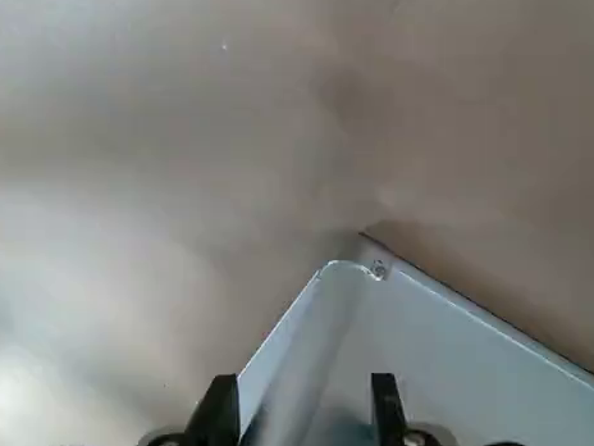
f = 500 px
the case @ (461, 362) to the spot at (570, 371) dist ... 6 centimeters.
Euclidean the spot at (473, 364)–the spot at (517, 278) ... 4 centimeters.
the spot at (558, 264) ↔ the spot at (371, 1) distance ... 12 centimeters.
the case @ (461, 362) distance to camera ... 18 centimeters.
